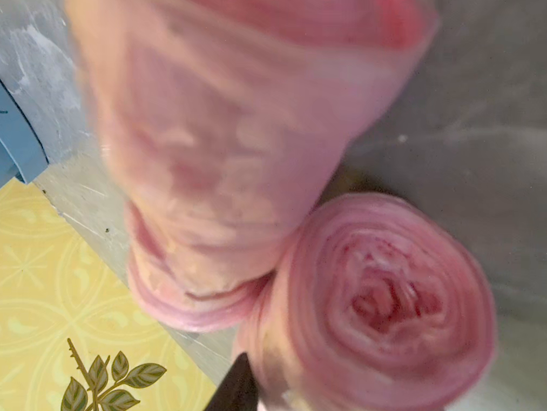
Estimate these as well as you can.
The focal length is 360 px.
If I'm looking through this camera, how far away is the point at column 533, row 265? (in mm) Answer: The camera is 61 millimeters from the point at column 533, row 265.
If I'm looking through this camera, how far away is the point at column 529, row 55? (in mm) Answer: The camera is 42 millimeters from the point at column 529, row 55.
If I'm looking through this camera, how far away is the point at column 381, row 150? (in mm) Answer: The camera is 69 millimeters from the point at column 381, row 150.
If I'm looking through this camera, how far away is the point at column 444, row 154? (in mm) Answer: The camera is 60 millimeters from the point at column 444, row 154.
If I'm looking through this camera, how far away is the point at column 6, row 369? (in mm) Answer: The camera is 456 millimeters from the point at column 6, row 369.
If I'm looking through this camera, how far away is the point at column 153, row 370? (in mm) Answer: The camera is 484 millimeters from the point at column 153, row 370.
